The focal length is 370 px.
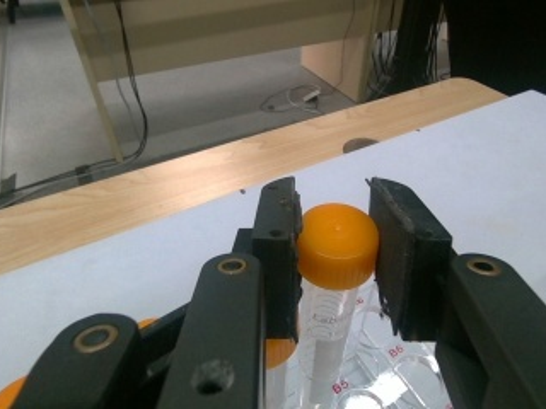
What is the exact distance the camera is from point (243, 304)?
61 millimetres

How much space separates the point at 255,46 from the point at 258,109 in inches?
15.97

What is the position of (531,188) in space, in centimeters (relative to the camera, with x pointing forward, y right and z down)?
(30.5, 22.3, -1.4)

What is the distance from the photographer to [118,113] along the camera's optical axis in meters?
1.772

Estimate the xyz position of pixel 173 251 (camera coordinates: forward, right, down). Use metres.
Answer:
(0.264, -0.069, 0.033)

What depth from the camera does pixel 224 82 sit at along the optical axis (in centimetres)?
209.8

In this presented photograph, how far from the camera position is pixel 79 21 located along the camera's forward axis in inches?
46.27

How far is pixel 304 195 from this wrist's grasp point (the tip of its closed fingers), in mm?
194

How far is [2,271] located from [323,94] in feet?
6.079

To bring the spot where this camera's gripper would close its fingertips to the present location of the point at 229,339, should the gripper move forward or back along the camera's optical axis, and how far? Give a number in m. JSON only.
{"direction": "back", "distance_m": 0.059}

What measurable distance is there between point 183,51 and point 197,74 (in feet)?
2.815

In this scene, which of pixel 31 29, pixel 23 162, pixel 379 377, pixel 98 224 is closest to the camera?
pixel 379 377

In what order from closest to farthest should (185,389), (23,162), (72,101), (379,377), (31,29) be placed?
(185,389), (379,377), (23,162), (72,101), (31,29)

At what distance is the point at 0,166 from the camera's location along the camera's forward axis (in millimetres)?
1547

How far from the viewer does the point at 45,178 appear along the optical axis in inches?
58.45

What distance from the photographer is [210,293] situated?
0.064m

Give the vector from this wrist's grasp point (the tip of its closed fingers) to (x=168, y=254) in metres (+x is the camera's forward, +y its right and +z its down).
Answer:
(0.149, -0.089, 0.028)

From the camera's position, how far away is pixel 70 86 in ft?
6.934

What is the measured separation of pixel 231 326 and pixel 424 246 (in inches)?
1.61

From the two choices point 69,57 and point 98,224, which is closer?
point 98,224

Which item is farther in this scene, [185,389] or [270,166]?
[270,166]

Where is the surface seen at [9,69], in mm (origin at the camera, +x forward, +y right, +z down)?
(2305, -1578, -815)

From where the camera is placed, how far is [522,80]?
1.056 metres

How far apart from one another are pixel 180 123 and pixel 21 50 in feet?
5.277

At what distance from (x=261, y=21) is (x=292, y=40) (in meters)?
0.157

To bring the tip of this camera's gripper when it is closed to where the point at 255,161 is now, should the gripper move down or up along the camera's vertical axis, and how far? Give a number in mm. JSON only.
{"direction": "up", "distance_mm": 51}

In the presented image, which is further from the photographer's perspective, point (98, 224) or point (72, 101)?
point (72, 101)
